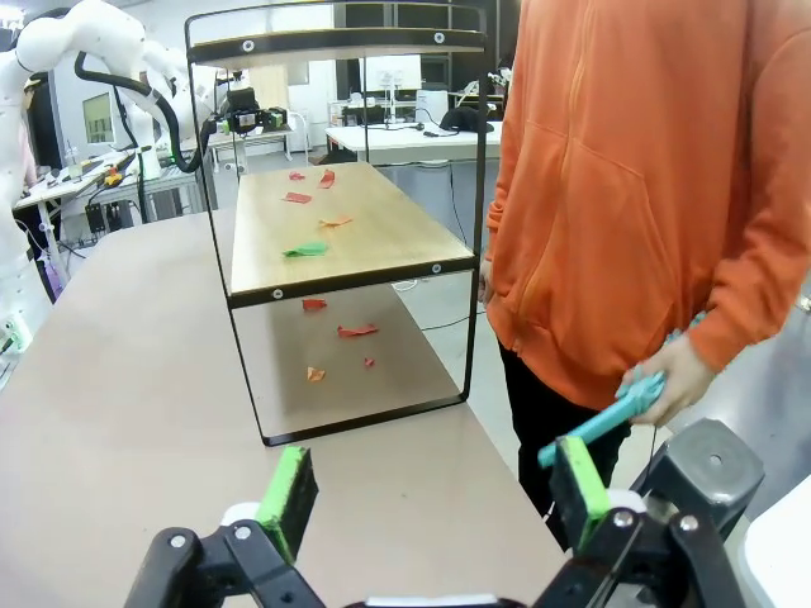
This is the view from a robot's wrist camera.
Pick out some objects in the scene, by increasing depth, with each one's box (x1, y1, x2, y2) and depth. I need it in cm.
black metal shelf rack: [185, 0, 488, 446], 24.5 cm
green paper scrap: [283, 242, 328, 257], 39.3 cm
white desk: [0, 214, 564, 608], 43.5 cm
red paper scrap: [302, 299, 327, 312], 63.5 cm
white desk: [326, 122, 502, 165], 175.7 cm
white desk: [14, 152, 127, 286], 182.6 cm
computer monitor: [82, 92, 115, 144], 246.7 cm
computer monitor: [360, 54, 422, 91], 479.4 cm

